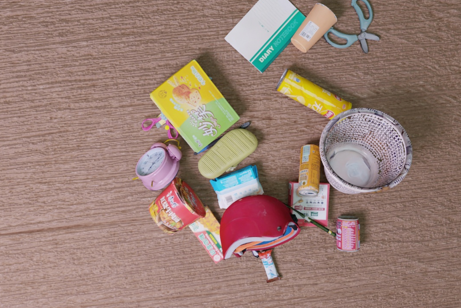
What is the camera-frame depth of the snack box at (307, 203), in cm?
115.9
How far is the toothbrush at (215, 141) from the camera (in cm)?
114.9
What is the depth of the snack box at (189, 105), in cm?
109.7
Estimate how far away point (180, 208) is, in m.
1.04
